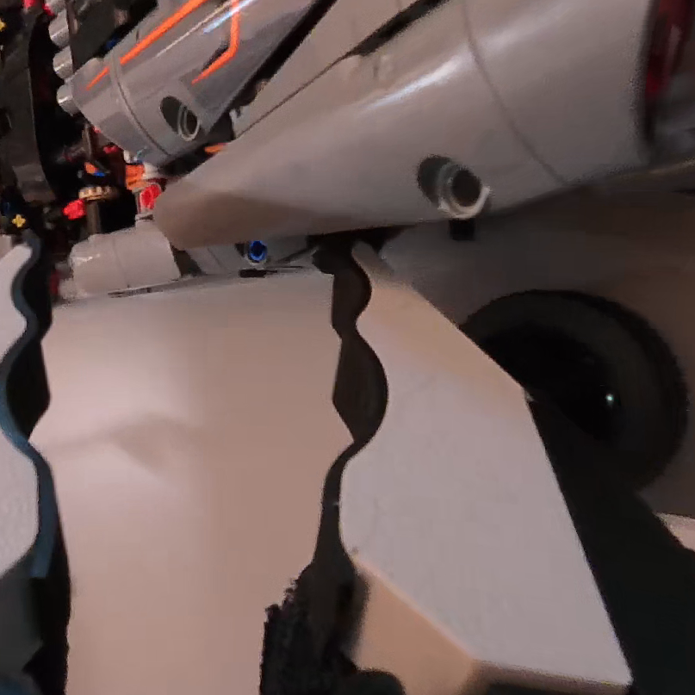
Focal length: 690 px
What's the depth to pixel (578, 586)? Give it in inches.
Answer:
3.0
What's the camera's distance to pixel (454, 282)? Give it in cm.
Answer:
16.8
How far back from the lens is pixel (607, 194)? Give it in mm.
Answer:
135
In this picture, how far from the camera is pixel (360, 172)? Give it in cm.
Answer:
9.8
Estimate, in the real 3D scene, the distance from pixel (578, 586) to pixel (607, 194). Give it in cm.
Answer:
8.1
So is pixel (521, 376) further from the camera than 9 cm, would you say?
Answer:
yes
